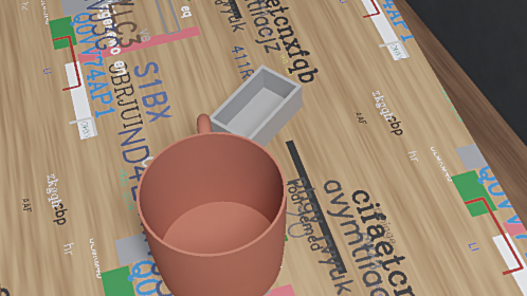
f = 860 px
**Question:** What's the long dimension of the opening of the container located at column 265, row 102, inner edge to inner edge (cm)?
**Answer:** 6.4

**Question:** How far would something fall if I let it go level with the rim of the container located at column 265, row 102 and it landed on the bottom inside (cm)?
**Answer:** 2.3

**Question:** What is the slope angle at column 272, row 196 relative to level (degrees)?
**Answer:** 88

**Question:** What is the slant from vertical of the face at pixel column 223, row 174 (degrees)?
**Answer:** 3

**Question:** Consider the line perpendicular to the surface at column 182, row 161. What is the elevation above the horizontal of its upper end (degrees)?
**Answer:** 1

